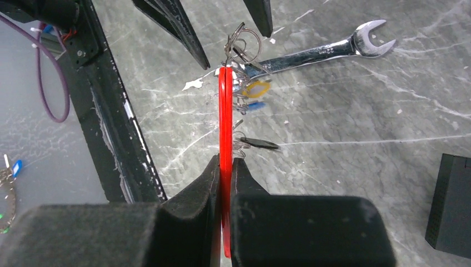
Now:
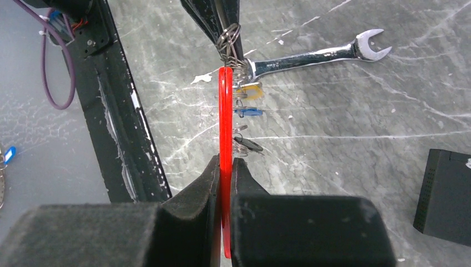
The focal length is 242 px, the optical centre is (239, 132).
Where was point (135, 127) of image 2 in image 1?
[130, 138]
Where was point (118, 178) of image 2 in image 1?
[117, 190]
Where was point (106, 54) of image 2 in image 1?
[97, 64]
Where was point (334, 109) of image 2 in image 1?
[332, 112]
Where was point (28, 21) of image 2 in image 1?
[22, 34]
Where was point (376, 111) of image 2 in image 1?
[380, 113]
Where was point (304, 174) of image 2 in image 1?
[303, 183]
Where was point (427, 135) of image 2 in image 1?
[439, 138]
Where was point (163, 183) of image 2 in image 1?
[160, 194]
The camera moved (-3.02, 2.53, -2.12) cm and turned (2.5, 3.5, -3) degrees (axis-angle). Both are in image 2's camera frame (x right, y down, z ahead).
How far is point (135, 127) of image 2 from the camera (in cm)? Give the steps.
Same point in image 1: (130, 138)
Lens distortion: small
Without the rotation = (130, 138) rotated by (-2.5, -3.5, 3) degrees = (111, 143)
Parallax in x = 111 − 135 = -24 px
Pixels from centre = 111 − 239 = -128 px
Depth = (focal length × move right − pixels from centre × move ahead) ÷ parallax = (242 × (-3.02) − (-128) × (-2.12)) ÷ (-24) = (-730.84 − 271.36) ÷ (-24) = -1002.2 ÷ (-24) = 41.8 cm
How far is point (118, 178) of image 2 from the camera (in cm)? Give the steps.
Same point in image 1: (117, 190)
Lens distortion: small
Without the rotation = (117, 190) rotated by (-2.5, -3.5, 3) degrees = (93, 196)
Parallax in x = 93 − 118 = -25 px
Pixels from centre = 93 − 239 = -146 px
Depth = (focal length × move right − pixels from centre × move ahead) ÷ parallax = (242 × (-3.02) − (-146) × (-2.12)) ÷ (-25) = (-730.84 − 309.52) ÷ (-25) = -1040.36 ÷ (-25) = 41.6 cm
